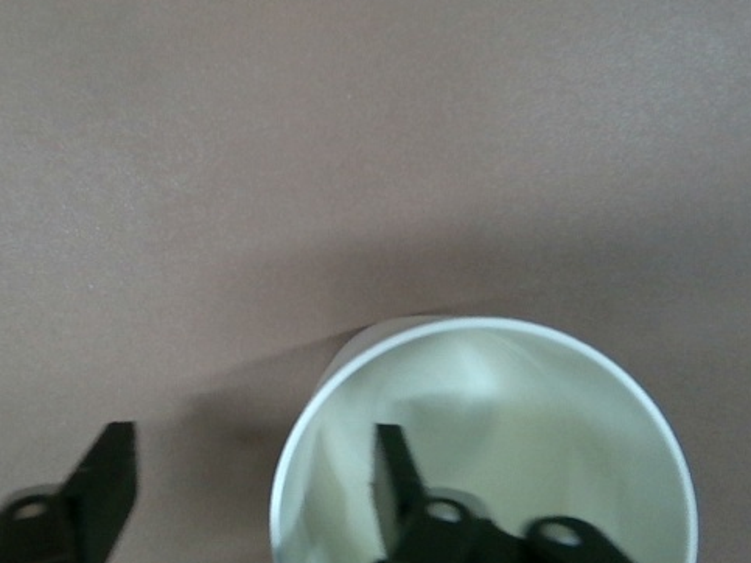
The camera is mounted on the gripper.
(1) Tell the distance of the fingers tips to the cup near [515, 416]. Report lengths in centimetres.
Solution: 8.1
